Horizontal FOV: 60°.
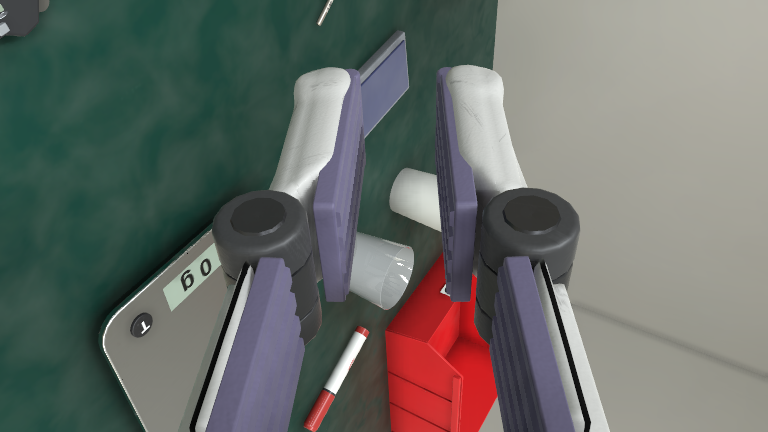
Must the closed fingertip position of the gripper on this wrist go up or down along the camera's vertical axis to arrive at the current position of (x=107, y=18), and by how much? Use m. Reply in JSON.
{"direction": "up", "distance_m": 0.100}

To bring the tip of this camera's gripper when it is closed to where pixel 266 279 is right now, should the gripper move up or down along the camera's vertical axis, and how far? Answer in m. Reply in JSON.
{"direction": "down", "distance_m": 0.021}

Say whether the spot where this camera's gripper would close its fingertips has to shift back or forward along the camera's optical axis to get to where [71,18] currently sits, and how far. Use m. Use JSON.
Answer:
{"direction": "forward", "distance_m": 0.225}

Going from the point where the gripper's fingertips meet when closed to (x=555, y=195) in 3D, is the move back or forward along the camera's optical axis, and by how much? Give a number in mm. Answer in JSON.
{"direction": "back", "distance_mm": 31}

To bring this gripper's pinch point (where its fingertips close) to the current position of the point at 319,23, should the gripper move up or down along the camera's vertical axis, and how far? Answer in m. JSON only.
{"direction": "up", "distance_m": 0.147}

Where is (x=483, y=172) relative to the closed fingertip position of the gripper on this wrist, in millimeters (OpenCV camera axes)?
(14, 5, -25)

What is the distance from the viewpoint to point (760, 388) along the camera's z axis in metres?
1.912

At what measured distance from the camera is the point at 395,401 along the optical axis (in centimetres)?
103.1

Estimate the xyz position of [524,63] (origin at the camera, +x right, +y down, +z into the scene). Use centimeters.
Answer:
(36.6, -39.7, 174.1)

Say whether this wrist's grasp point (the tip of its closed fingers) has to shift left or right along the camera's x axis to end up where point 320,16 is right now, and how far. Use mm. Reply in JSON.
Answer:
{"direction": "left", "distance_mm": 56}

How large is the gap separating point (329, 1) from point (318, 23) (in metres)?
0.021

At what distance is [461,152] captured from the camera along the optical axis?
0.116 metres

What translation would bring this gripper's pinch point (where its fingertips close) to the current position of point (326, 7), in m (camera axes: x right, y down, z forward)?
(-0.051, -0.161, 0.419)

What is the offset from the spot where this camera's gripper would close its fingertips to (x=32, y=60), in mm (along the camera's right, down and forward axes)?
(-187, -69, 213)

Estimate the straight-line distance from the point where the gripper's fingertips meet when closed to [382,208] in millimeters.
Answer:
653

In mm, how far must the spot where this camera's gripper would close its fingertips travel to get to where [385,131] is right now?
601

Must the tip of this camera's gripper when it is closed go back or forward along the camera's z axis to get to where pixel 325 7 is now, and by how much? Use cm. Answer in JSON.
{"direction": "forward", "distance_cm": 41.9}

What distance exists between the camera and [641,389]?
192.5cm
